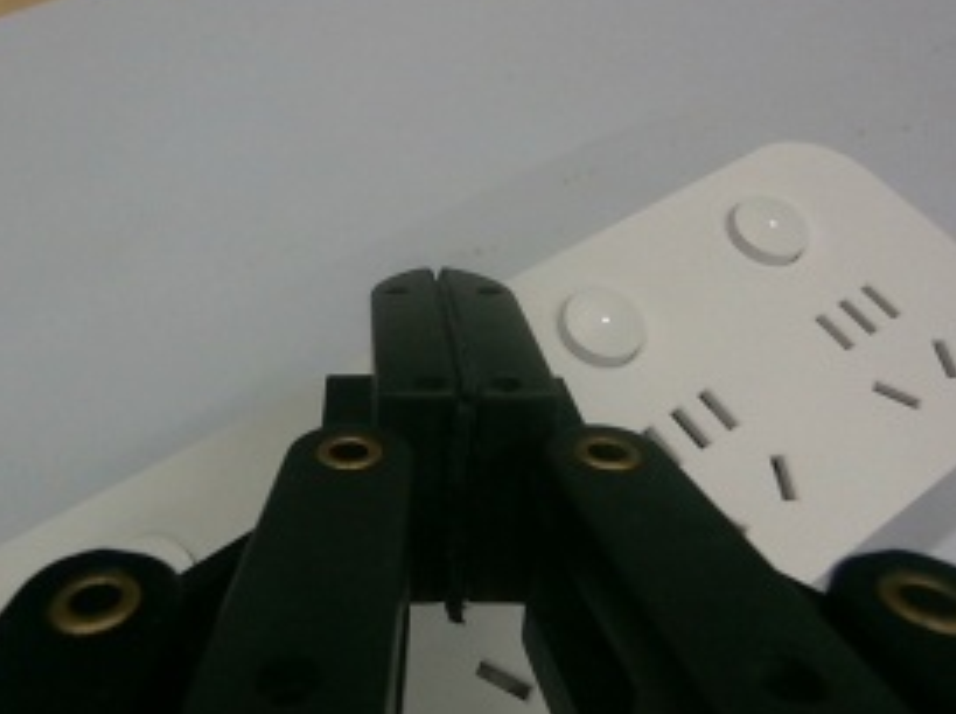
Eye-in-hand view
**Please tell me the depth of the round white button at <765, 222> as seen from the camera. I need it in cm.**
Approximately 14.5 cm

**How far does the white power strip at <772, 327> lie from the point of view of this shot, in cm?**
Approximately 13.6 cm

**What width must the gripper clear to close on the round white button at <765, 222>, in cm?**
Approximately 1.5 cm

